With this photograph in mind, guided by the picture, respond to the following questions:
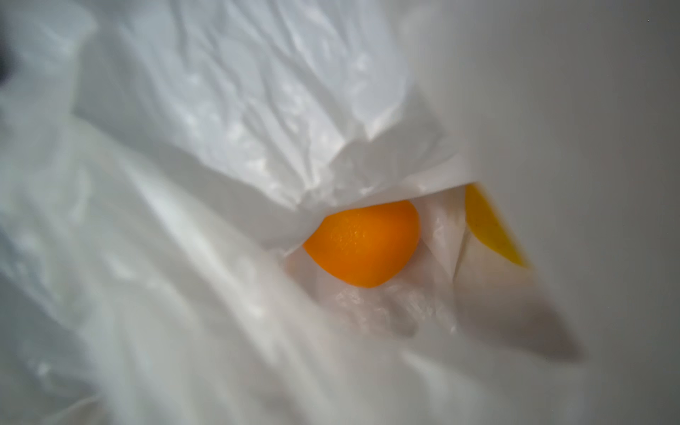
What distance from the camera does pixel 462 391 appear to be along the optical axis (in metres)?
0.071

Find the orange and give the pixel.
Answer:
(362, 244)

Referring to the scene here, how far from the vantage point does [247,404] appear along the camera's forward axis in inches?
3.09

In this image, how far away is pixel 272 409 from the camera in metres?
0.090

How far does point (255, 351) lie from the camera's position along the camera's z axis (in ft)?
0.315

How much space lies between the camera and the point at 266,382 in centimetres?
9.2

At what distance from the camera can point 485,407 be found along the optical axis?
6.4 centimetres

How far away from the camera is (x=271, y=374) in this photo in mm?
95
